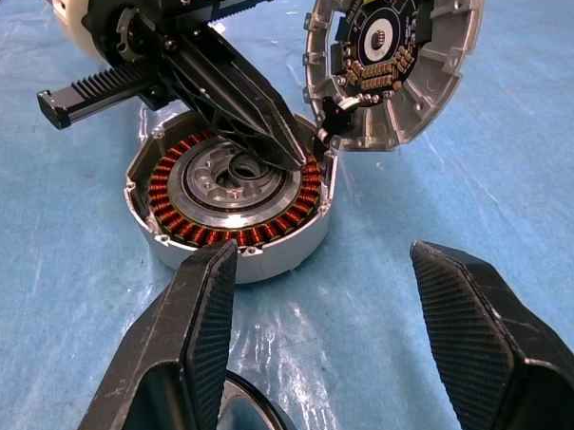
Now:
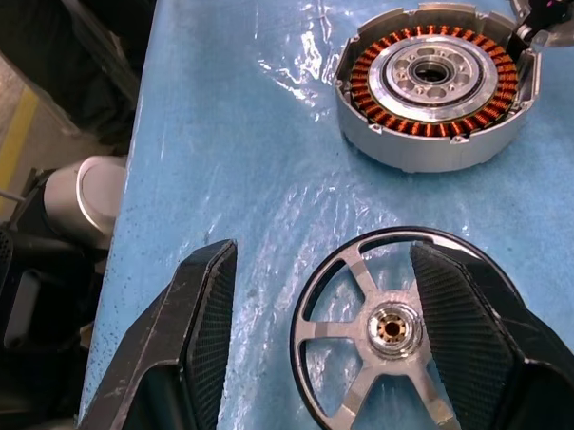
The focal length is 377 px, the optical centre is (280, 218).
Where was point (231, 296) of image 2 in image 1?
on the gripper
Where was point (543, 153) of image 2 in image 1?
[355, 253]
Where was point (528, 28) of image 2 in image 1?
[325, 132]
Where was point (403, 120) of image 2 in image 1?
[201, 226]
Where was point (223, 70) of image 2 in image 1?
[25, 162]
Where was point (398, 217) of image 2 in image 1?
hidden
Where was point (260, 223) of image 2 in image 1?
[31, 360]
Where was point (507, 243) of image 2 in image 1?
[321, 361]
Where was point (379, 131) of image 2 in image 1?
[168, 242]
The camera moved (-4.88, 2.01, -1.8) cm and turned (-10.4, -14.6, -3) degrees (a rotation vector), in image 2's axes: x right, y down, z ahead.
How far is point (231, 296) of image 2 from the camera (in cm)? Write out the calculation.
Match in image 1: it moves with the camera, so can't triangulate
Estimated depth ~ 9.2 cm
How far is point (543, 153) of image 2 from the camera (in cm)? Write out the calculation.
Match in image 1: (355, 253)
Lens distortion: small
Corrected for the turn = (355, 253) rotated by (10.4, 14.6, 3) degrees = (462, 191)
Parallax in x = 462 - 543 = -81 px
Pixels from centre = 462 - 280 = 182 px
Depth = (focal length * move right - pixels from centre * move ahead) / parallax = (377 * (-4.88) - 182 * (-1.8)) / (-81) = (-1839.76 - (-327.6)) / (-81) = -1512.16 / (-81) = 18.7 cm
